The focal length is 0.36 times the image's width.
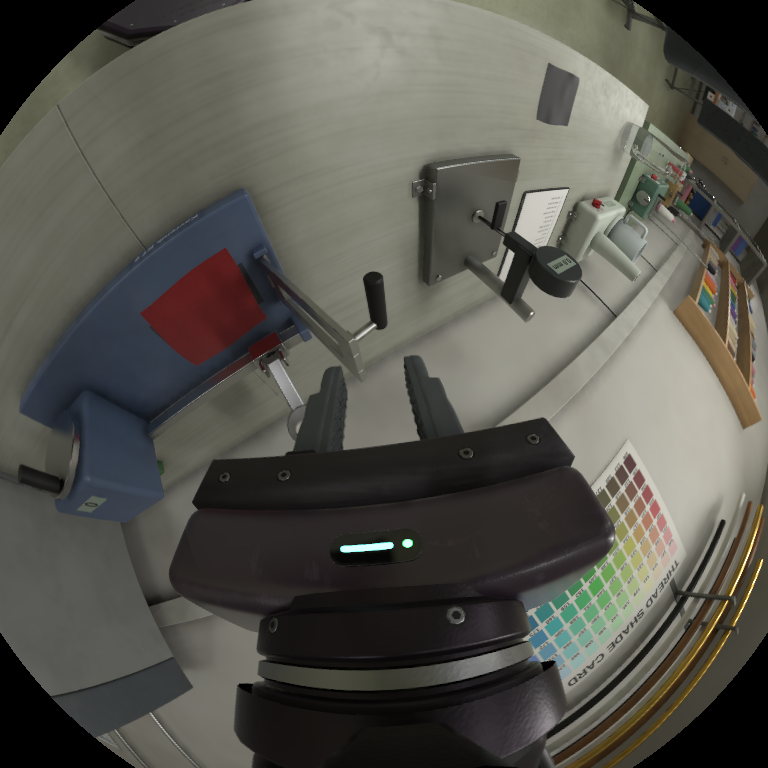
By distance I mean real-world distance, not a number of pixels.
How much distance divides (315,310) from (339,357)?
6.1 centimetres

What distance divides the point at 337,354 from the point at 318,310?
57 mm

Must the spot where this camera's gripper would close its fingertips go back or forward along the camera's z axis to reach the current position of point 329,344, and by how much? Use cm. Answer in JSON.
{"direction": "forward", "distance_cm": 10.1}

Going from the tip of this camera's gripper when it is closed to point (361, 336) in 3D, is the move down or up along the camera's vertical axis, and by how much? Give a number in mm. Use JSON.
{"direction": "up", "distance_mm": 32}

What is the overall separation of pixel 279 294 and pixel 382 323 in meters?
0.16

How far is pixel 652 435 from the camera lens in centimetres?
53.4

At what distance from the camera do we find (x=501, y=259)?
2.012ft

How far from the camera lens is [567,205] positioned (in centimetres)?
54.4

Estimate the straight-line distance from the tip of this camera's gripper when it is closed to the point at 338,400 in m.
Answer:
0.04

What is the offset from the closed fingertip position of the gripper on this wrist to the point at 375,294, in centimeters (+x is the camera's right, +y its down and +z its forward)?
(0.0, -5.7, 2.1)

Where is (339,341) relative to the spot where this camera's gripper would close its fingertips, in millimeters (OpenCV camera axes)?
(-31, -30, 58)

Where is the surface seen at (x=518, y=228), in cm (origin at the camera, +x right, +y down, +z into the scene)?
(32.0, -37.0, 52.9)

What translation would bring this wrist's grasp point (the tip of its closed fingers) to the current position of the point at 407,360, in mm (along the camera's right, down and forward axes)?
(19, -8, -11)

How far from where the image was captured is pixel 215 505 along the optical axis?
62 millimetres

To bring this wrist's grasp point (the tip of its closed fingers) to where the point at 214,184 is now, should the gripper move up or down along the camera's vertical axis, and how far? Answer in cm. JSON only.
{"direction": "up", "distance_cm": 20.1}

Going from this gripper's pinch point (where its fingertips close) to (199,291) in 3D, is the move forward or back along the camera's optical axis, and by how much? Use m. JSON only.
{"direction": "forward", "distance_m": 0.092}

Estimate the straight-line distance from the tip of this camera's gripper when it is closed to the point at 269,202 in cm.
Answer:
25.3

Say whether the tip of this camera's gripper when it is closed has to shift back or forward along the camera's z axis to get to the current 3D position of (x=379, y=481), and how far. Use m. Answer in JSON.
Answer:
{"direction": "back", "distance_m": 0.098}

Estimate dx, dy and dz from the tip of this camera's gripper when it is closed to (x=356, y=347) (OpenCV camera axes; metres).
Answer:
(-0.016, -0.024, 0.051)

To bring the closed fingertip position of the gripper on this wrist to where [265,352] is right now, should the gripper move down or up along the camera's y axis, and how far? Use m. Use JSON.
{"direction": "up", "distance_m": 0.037}
